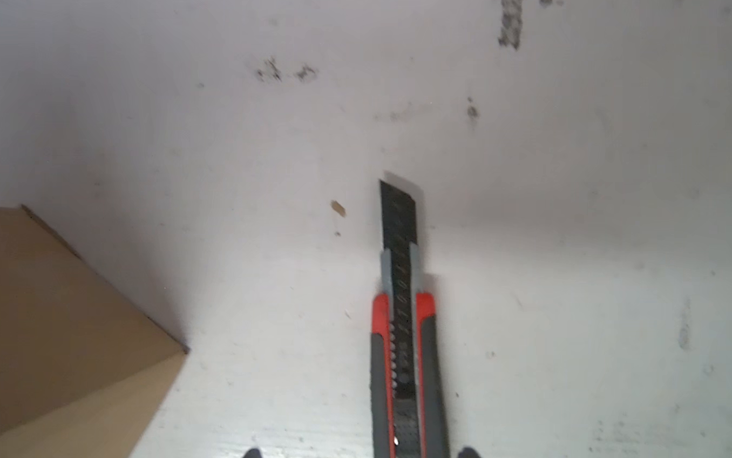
### Can you see whether pixel [533, 303] or pixel [153, 323] is farther from the camera?
pixel [153, 323]

### What distance separates pixel [663, 290] from pixel [533, 303]?
roughly 5.5 cm

### How far would I have to move to get from pixel [153, 323] to pixel [194, 355] in a straight line?
roughly 2.9 cm

